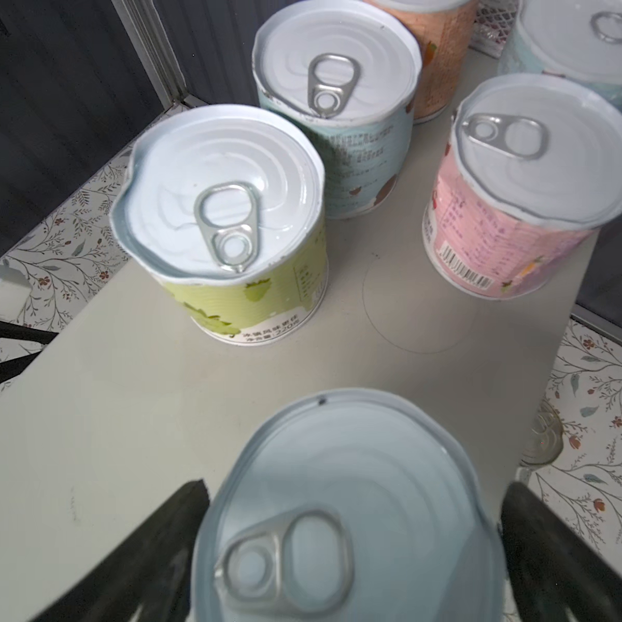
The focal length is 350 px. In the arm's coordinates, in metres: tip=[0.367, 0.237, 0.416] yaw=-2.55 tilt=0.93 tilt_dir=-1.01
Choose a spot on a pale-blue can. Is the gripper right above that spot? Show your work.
Pale-blue can: pixel (349, 527)
Going straight down, the gripper lands at: (351, 502)
Error right in the image ~ -0.002 m
Error up in the image ~ -0.005 m
Image right, in the arm's axes = (cos(yaw), sin(yaw)) = (cos(-2.55), sin(-2.55)) = (-0.830, -0.558)
Image up, in the arm's axes = (-sin(yaw), cos(yaw)) = (0.558, -0.830)
Move = error right * image right + error up * image up = -0.002 * (-0.830, -0.558) + (-0.005) * (0.558, -0.830) = (-0.001, 0.005) m
Target = tip + move = (0.367, 0.237) + (-0.001, 0.005) = (0.366, 0.242) m
Length of the move = sqrt((-0.001)**2 + 0.005**2) = 0.005 m
Lined up (within 0.02 m)? 0.005 < 0.02, so yes
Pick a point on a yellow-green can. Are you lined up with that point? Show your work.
Yellow-green can: pixel (227, 216)
Going straight down, the gripper lands at: (351, 502)
Error right in the image ~ -0.043 m
Error up in the image ~ 0.081 m
Image right, in the arm's axes = (cos(yaw), sin(yaw)) = (cos(-2.55), sin(-2.55)) = (-0.830, -0.558)
Image up, in the arm's axes = (-sin(yaw), cos(yaw)) = (0.558, -0.830)
Move = error right * image right + error up * image up = -0.043 * (-0.830, -0.558) + 0.081 * (0.558, -0.830) = (0.081, -0.043) m
Target = tip + move = (0.367, 0.237) + (0.081, -0.043) = (0.448, 0.194) m
Length of the move = sqrt(0.081**2 + (-0.043)**2) = 0.092 m
Lined up (within 0.02 m)? 0.092 >= 0.02, so no
